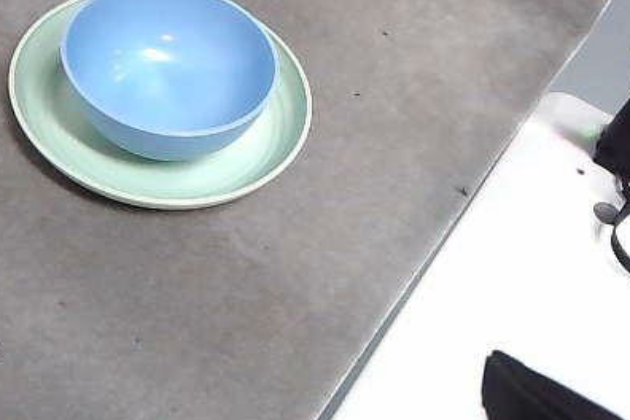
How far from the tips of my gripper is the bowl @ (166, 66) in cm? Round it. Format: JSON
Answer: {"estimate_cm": 40}
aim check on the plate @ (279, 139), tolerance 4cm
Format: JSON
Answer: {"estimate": false}
